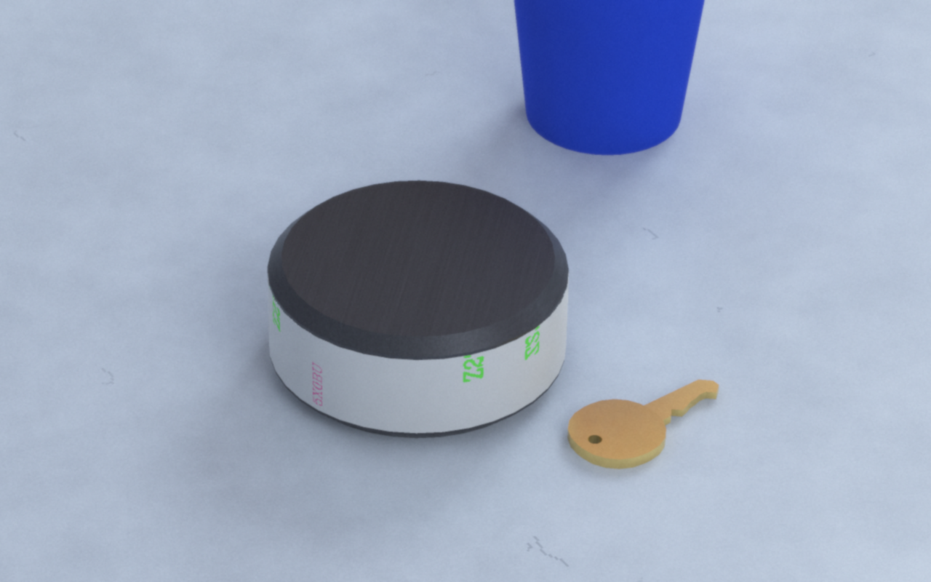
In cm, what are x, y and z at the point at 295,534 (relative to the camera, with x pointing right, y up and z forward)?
(-4.5, -6.5, 90.6)

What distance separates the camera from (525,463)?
3.060 feet

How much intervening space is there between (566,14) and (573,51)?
1.4 centimetres

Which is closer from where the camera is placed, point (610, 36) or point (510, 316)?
point (510, 316)

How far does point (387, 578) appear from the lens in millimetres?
892

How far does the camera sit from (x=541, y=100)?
105.7 centimetres

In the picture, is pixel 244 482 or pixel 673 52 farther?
pixel 673 52

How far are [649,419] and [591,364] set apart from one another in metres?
0.03

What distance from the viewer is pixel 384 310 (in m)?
0.93

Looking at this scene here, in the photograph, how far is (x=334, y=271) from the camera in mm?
945

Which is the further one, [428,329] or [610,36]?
[610,36]

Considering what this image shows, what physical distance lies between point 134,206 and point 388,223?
0.342 feet

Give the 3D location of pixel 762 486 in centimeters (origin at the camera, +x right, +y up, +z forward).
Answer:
(8.1, -5.3, 92.6)

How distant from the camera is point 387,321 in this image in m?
0.93

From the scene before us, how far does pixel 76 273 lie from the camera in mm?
1003

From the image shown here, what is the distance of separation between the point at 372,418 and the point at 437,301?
0.122ft

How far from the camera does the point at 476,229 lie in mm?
963

